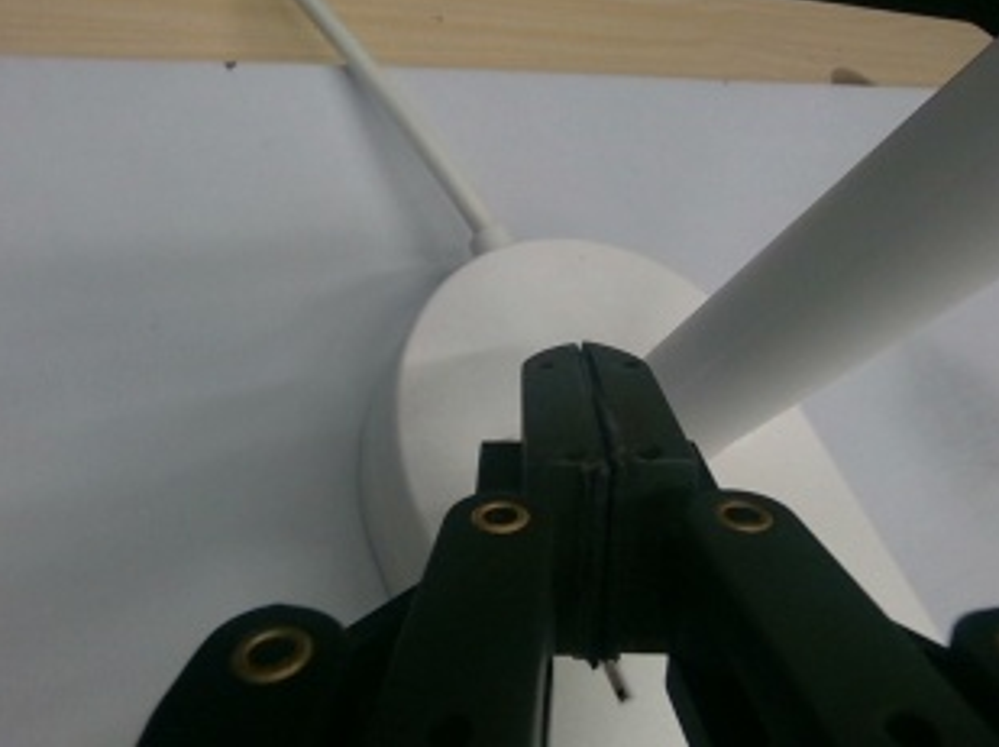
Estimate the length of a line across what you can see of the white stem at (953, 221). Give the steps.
Real span ≈ 2.1 cm
Opposite edges: (897, 129), (990, 281)
Apparent span = √((990 - 897)² + (281 - 129)²) = 178 px
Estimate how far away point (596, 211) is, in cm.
21.8
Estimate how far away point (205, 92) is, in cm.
17.9
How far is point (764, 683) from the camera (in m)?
0.055
